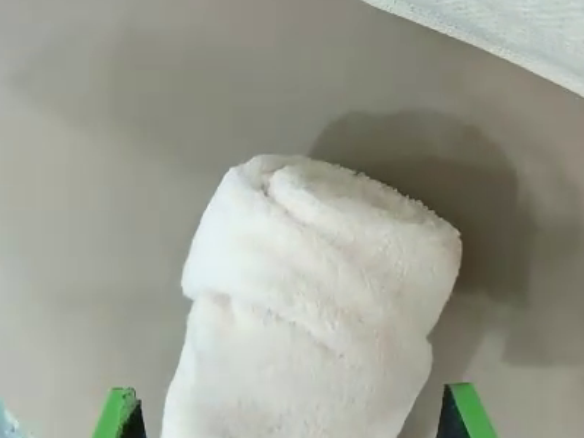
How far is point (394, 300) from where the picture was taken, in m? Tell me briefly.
Roughly 0.125 m from the viewpoint.
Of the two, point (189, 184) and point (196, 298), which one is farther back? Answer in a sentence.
That would be point (189, 184).
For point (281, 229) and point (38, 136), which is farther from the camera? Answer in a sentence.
Point (38, 136) is farther.
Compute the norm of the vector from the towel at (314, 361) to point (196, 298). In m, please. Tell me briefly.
Roughly 0.036 m.
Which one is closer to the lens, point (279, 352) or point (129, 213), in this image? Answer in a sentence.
That would be point (279, 352).
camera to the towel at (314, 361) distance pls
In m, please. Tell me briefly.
Maybe 0.125 m.
